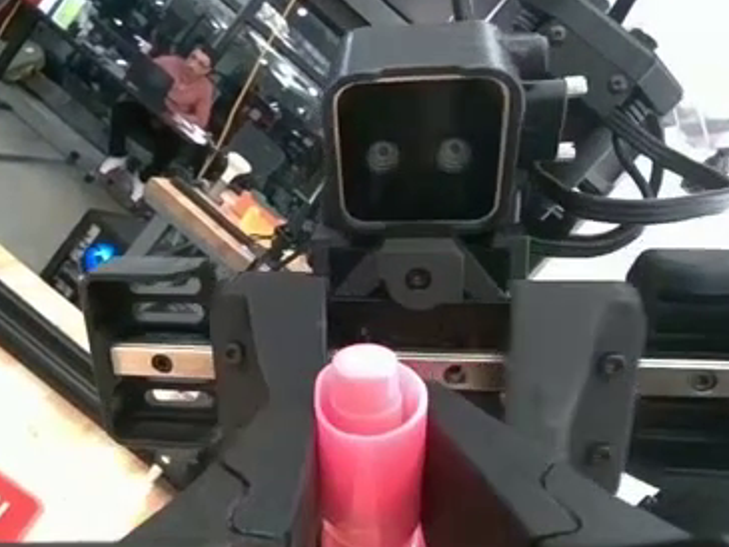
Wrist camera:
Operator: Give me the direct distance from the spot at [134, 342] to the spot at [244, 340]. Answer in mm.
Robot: 43 mm
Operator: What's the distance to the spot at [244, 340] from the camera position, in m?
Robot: 0.158 m
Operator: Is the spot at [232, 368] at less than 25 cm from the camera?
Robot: yes
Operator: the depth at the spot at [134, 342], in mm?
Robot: 181 mm
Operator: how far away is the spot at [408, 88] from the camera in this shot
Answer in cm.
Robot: 16.3 cm
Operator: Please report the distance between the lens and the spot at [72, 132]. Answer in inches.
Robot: 172.8 in
